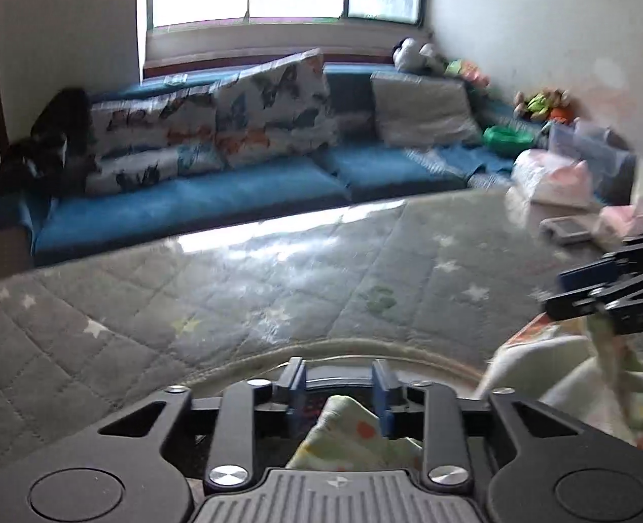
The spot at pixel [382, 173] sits 1.46 m from the camera.
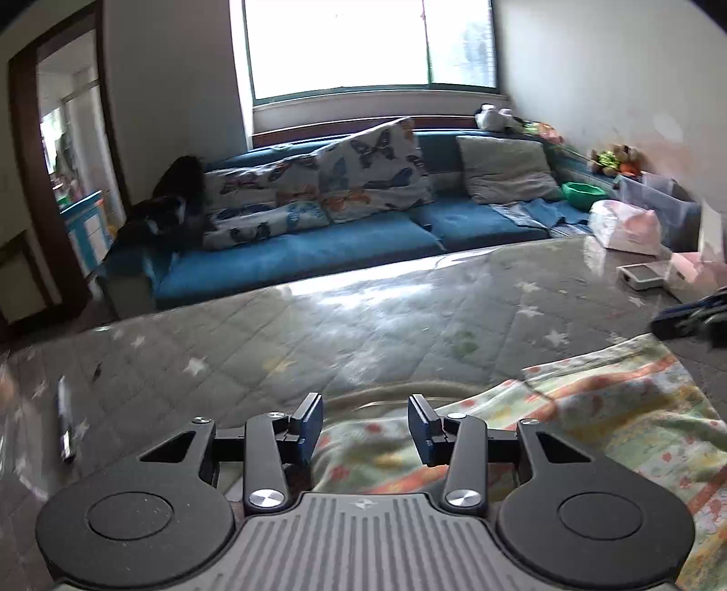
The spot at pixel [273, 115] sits 2.00 m from the camera.
